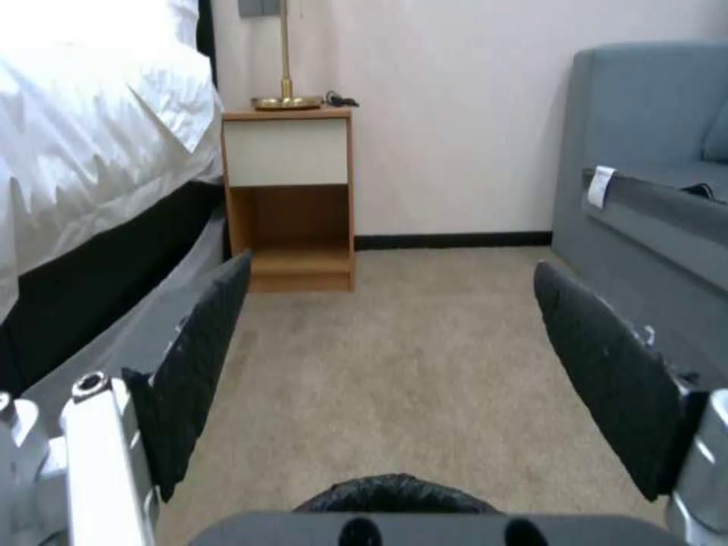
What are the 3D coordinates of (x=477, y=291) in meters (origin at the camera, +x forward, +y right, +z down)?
(1.247, 0.380, 0.052)

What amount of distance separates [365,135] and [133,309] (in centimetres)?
97.2

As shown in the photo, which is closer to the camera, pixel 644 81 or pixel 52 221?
pixel 52 221

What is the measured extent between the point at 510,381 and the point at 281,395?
1.750ft

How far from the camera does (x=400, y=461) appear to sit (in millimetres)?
694

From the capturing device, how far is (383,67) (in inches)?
54.98

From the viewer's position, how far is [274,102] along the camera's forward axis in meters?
1.134

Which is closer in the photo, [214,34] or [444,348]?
[444,348]

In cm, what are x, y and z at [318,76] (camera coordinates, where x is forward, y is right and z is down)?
(140.3, -17.4, -55.3)

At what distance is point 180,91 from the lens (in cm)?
81.0

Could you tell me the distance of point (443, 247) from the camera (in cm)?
156.2

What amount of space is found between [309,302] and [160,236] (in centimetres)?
46.7

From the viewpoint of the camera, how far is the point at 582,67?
1322 millimetres

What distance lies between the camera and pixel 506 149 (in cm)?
146.8

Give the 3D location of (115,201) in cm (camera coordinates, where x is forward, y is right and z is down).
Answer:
(65.9, -44.5, -9.3)

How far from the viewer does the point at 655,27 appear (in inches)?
53.51

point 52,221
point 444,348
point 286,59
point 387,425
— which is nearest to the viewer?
point 52,221

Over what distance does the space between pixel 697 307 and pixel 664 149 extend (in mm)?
670

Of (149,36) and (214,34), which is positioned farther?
(214,34)

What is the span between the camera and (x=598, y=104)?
1.291 metres

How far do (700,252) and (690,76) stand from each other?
2.387 feet

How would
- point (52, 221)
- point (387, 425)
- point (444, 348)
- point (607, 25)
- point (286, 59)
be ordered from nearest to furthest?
point (52, 221) < point (387, 425) < point (444, 348) < point (286, 59) < point (607, 25)

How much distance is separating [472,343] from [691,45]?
1104 millimetres
